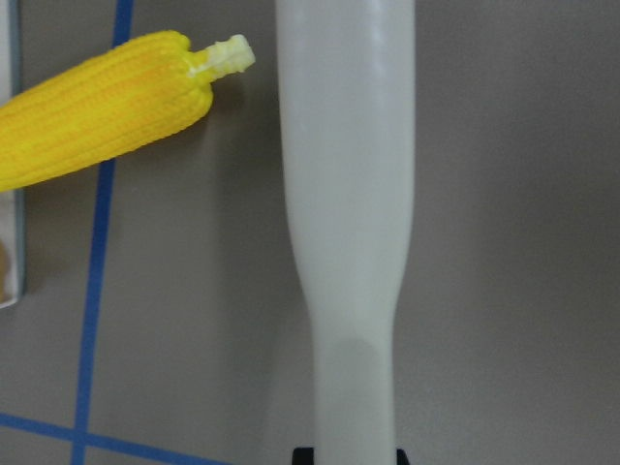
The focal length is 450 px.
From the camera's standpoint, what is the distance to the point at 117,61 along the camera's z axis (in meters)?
0.234

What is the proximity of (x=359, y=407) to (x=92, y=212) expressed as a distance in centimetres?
23.2

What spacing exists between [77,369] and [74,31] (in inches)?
8.66

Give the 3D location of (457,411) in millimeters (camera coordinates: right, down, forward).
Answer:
(96, 118, 292)

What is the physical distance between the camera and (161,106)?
0.237m

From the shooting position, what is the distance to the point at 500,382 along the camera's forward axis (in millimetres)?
286

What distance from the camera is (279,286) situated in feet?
0.938

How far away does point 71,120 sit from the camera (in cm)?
23.9

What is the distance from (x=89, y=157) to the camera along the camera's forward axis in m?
0.252

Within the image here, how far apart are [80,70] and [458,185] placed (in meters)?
0.221

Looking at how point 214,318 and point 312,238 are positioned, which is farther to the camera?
point 214,318

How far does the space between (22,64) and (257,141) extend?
151 mm

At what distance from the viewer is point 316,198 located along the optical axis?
125 mm

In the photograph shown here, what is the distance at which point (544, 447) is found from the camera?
0.290 meters

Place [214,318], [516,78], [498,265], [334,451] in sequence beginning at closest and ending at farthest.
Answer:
[334,451], [516,78], [498,265], [214,318]

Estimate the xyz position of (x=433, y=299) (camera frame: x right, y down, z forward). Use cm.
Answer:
(7.7, 4.3, 28.0)

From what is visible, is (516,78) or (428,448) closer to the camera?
(516,78)

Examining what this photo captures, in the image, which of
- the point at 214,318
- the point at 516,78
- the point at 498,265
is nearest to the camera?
the point at 516,78

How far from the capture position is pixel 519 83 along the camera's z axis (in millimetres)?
252

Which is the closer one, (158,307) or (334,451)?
(334,451)

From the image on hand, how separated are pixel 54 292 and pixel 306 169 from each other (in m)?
0.250

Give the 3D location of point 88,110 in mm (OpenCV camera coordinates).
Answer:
(-118, -64, 238)

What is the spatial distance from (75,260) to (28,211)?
0.140ft
